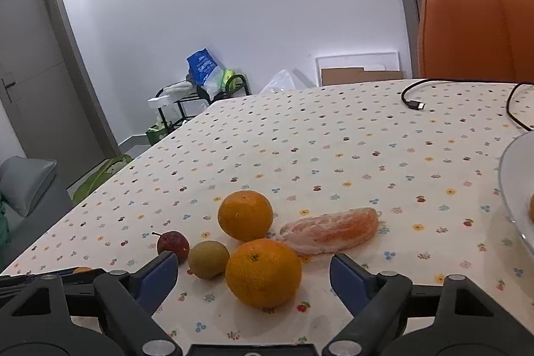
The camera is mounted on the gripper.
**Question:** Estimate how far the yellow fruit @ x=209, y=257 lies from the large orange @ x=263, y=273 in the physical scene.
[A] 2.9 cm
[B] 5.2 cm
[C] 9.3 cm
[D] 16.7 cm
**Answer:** B

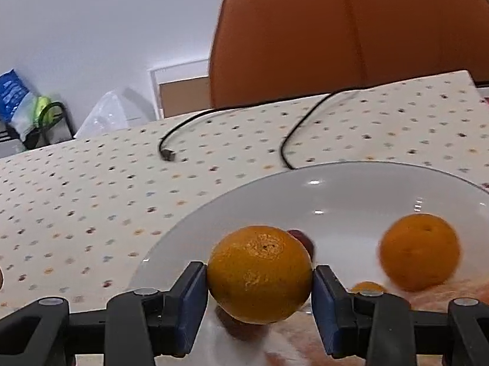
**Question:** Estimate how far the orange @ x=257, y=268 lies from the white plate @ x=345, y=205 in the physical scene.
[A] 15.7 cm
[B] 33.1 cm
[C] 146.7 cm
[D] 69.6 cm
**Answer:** A

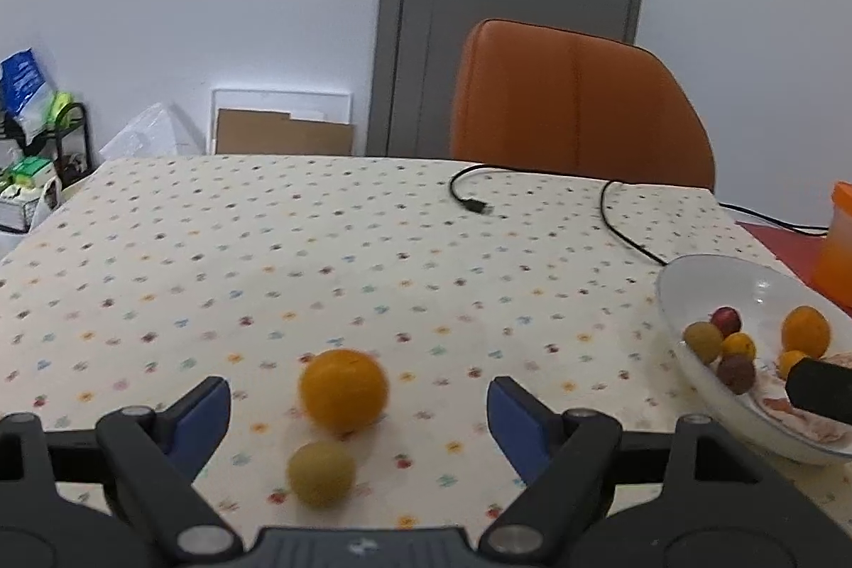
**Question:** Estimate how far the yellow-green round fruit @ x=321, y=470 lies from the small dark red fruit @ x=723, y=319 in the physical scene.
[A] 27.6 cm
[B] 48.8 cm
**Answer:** A

